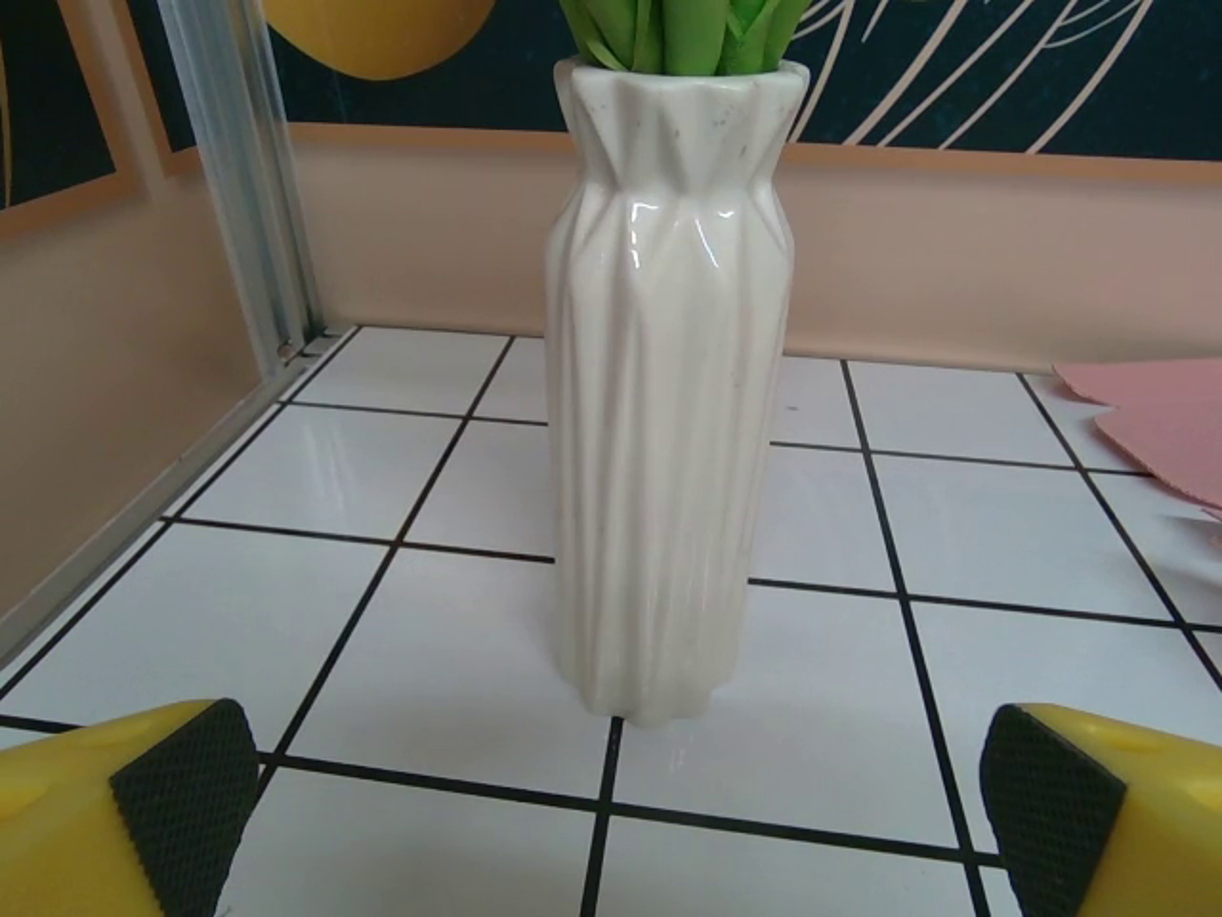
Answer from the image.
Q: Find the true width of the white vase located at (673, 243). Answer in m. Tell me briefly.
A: The width of the white vase located at (673, 243) is 0.054 m.
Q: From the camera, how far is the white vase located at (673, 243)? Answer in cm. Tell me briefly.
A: The depth of the white vase located at (673, 243) is 15.1 cm.
